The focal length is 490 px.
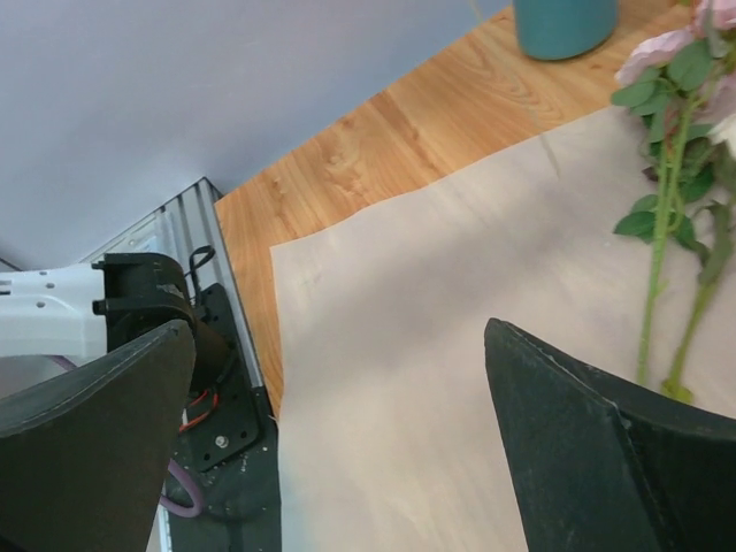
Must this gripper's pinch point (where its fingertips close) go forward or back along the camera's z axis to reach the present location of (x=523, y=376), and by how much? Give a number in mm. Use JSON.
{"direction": "back", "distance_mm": 29}

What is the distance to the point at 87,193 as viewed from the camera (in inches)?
25.06

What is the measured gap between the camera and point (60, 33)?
504 millimetres

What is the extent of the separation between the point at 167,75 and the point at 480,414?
1.689ft

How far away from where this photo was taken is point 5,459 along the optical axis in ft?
0.211

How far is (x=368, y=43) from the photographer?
63.9cm

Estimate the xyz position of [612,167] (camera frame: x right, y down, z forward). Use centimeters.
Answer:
(20.9, -9.3, 43.2)

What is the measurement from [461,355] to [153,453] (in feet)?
1.010

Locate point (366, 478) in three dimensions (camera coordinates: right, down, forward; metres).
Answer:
(-0.002, 0.153, 0.373)

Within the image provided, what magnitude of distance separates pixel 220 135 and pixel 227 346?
32.0cm

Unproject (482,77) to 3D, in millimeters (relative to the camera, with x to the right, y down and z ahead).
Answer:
(129, -224, 562)

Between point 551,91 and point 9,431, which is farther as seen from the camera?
point 551,91

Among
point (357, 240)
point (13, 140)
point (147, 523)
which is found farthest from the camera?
point (13, 140)

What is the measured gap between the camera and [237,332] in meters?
0.502

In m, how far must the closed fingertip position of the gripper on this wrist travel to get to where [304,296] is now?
0.350

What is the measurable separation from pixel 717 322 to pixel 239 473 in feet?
1.228

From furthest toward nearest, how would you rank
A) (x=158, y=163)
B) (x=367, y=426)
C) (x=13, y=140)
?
(x=158, y=163)
(x=13, y=140)
(x=367, y=426)

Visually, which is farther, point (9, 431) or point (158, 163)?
point (158, 163)

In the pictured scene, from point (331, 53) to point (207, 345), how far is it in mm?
409

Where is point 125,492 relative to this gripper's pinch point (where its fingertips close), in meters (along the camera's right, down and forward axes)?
(-0.037, 0.029, -0.048)

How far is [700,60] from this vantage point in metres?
0.394

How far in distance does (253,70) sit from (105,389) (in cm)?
59.6

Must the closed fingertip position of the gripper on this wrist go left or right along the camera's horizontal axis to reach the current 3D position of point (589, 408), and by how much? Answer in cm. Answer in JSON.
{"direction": "right", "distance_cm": 5.3}

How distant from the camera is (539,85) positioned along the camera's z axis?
519 millimetres

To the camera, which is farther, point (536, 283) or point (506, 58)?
point (506, 58)

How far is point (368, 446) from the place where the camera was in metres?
0.385

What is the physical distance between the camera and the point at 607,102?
471 mm
